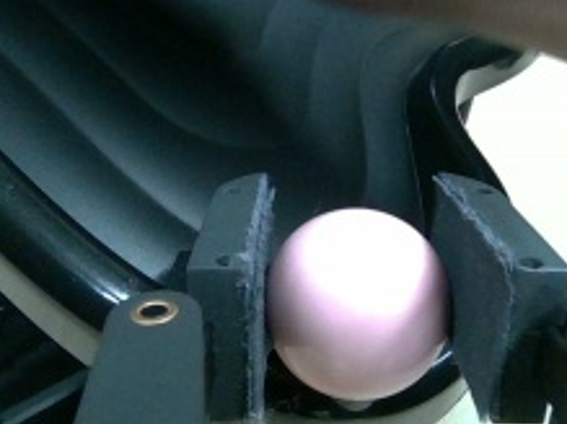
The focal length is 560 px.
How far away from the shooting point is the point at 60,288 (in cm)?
9.0

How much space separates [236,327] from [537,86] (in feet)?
1.340

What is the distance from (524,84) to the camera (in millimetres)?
417

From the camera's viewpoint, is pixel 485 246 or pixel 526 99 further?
pixel 526 99

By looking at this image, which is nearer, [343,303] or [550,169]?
[343,303]

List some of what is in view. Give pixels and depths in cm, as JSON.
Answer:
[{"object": "pale pink knob", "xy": [355, 303], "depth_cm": 8.2}]

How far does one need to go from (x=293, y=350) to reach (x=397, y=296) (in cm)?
1.8

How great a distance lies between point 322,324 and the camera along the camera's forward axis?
0.270 feet

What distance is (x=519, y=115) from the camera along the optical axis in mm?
385

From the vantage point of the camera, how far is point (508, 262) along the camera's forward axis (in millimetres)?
71

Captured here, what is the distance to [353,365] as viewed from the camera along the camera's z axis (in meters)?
0.081

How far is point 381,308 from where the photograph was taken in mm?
82

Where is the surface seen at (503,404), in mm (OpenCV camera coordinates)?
(29, 26, 75)

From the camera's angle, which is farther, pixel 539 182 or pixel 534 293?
pixel 539 182

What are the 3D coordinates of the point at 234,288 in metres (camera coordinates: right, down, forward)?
(-0.006, 0.010, 0.073)

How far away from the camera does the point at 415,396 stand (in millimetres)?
97

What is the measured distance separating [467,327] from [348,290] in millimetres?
19
